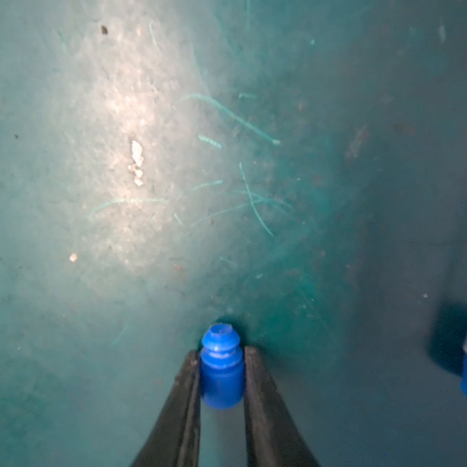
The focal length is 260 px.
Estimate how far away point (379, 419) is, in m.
0.09
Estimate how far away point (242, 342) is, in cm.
9.5
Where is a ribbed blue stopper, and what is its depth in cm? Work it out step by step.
Position in the image: (221, 378)
Edge pixels: (200, 367), (243, 364)
Size in pixels = sqrt((243 - 200)^2 + (367 - 364)^2) = 43 px
Real size ≈ 1.4 cm
Distance = focal length * real size / size in pixels = 260 * 1.4 / 43 = 8.5 cm
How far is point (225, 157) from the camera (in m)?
0.09
